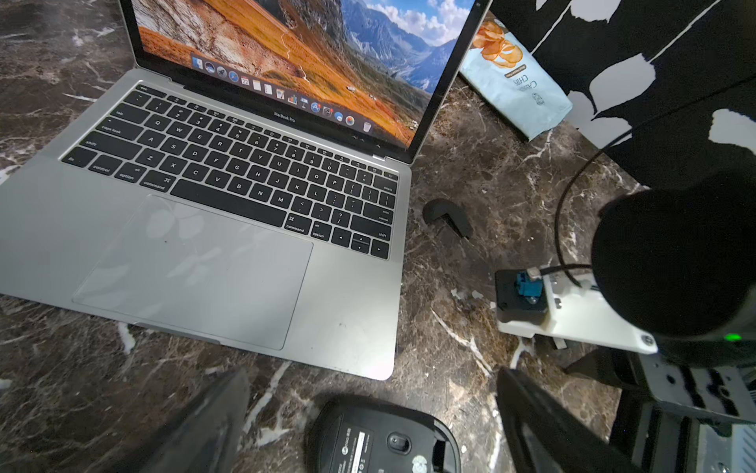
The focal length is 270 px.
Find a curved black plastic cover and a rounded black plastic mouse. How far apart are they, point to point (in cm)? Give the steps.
Curved black plastic cover: at (443, 212), depth ≈ 29.9 cm
Rounded black plastic mouse: at (380, 442), depth ≈ 16.3 cm
Difference across the image ≈ 16.1 cm
Depth difference = 29.9 − 16.3 = 13.6 cm
Distance = √(difference across the image² + depth difference²) = √(16.1² + 13.6²) = 21.1 cm
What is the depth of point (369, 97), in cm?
26.5
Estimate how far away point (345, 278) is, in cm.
23.0
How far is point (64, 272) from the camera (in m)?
0.174
